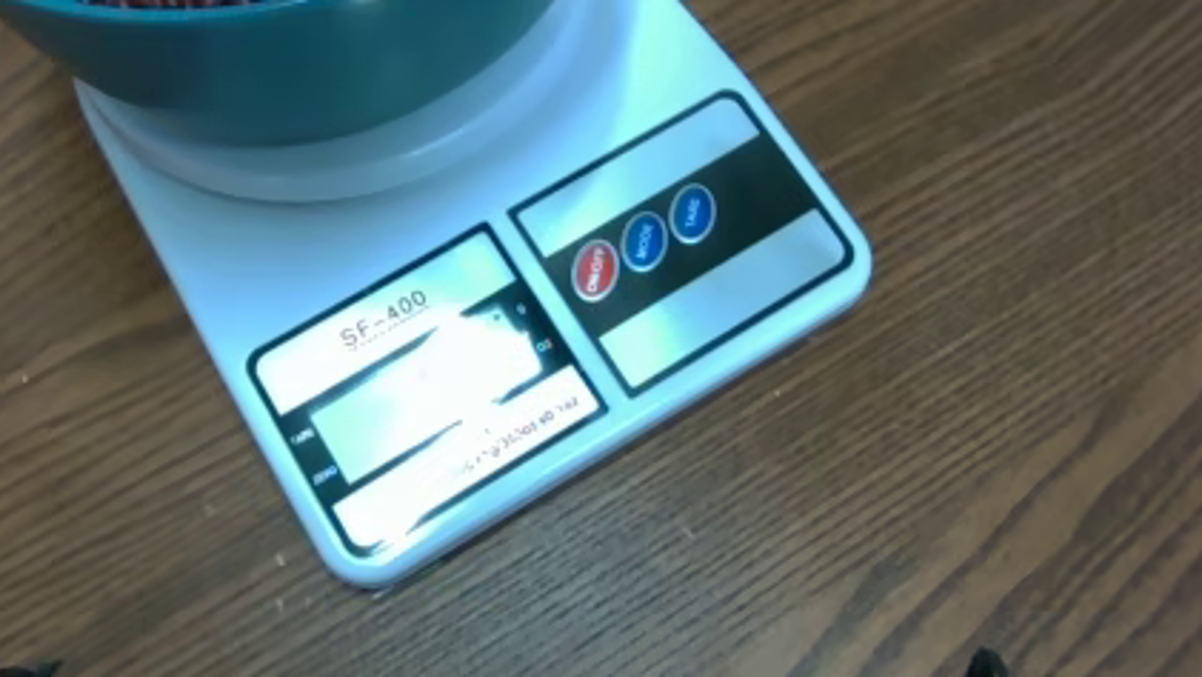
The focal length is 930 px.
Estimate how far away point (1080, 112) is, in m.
0.254
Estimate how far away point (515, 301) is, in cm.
22.4
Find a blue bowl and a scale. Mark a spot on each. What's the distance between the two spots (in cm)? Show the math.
Blue bowl: pixel (301, 67), depth ≈ 17.1 cm
Scale: pixel (486, 278), depth ≈ 22.6 cm
Gap in the image plane ≈ 4.6 cm
Depth gap = 22.6 − 17.1 = 5.5 cm
Straight-line distance = √(gap in the image plane² + depth gap²) = √(4.6² + 5.5²) = 7.2 cm
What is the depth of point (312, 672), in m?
0.215
